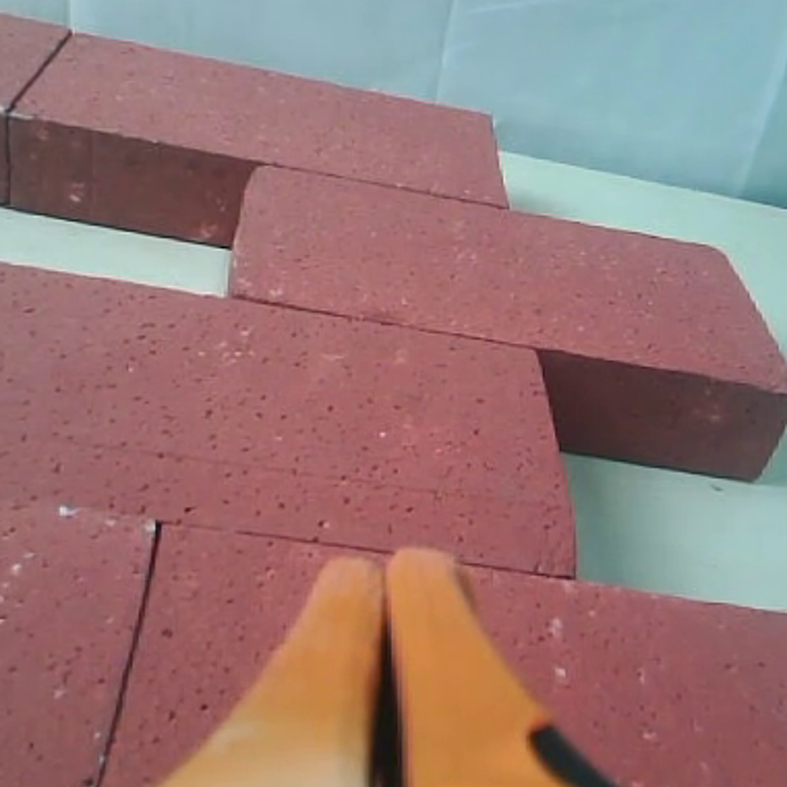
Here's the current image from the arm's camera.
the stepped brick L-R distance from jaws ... right: 0.059 m
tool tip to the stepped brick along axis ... 0.312 m
